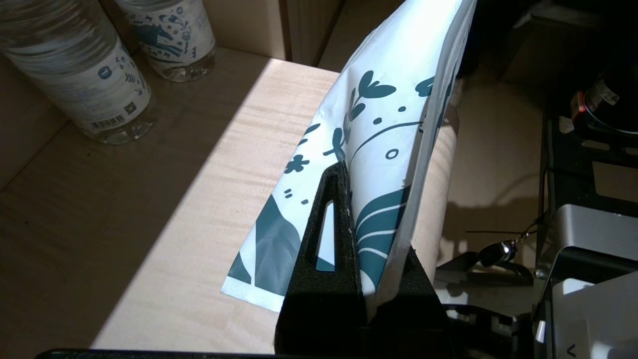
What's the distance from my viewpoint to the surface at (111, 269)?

24 centimetres

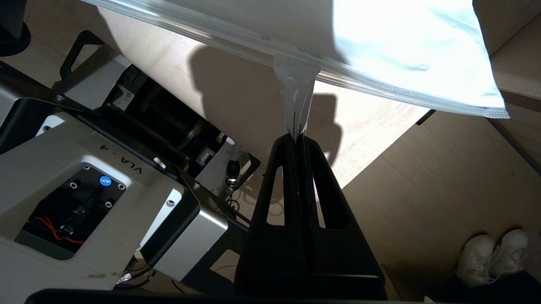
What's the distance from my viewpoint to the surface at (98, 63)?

73 centimetres

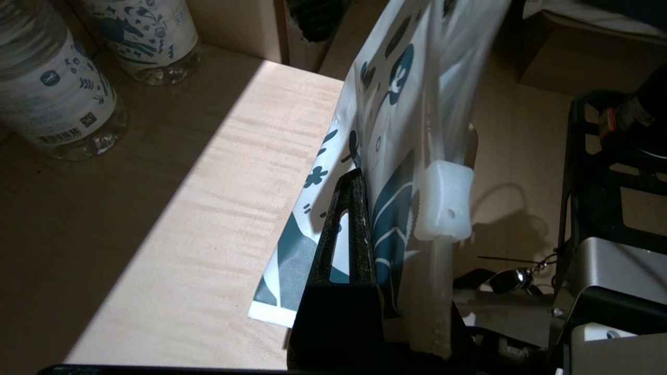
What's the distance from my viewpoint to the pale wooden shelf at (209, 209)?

24 centimetres

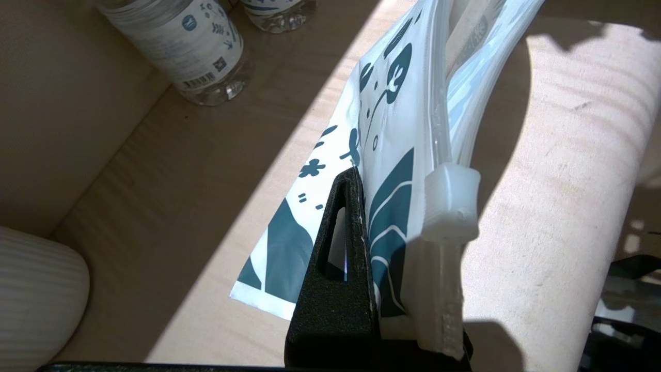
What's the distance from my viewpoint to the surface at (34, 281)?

21 centimetres

